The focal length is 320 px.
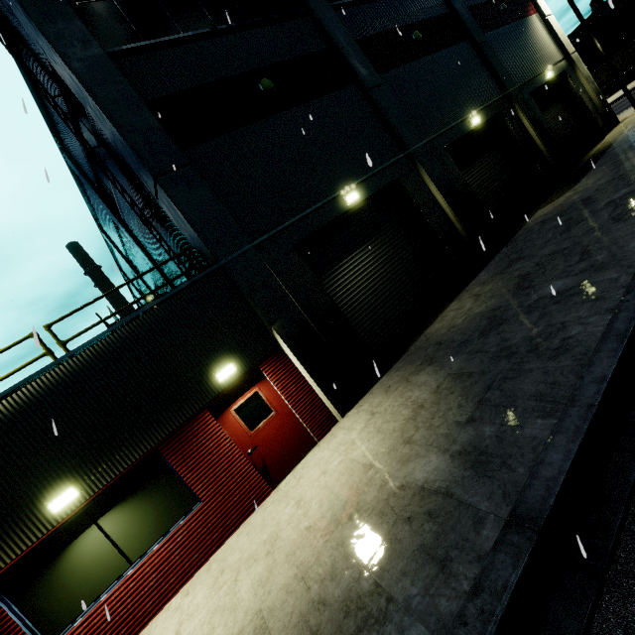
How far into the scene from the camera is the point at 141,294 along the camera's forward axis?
1131 inches

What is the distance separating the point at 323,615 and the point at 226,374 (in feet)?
15.4

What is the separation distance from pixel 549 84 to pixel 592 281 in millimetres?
18536

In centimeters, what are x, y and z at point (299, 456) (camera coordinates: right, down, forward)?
(-45, 342, 779)

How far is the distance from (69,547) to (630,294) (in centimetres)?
1053

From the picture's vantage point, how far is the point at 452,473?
421 cm

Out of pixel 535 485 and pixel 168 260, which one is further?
pixel 168 260

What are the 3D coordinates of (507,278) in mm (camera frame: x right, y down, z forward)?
(5395, -1113, 9016)

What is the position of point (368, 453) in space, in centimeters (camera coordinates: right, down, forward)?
(95, 255, 593)

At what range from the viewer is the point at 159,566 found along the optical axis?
6.19 metres

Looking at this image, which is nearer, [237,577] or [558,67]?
[237,577]

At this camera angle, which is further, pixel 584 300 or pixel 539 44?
pixel 539 44

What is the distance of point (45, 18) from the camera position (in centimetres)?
729

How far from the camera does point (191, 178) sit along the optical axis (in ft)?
25.8

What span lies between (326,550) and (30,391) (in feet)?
19.9

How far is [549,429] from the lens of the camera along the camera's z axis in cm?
384

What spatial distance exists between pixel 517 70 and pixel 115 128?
61.0 ft

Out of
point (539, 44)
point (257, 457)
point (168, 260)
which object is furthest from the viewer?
point (539, 44)

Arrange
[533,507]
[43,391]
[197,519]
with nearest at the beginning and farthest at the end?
[533,507], [43,391], [197,519]

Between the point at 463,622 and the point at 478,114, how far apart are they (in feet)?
55.0

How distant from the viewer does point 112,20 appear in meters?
8.27

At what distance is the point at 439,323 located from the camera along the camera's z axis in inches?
372

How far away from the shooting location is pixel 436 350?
26.1 ft
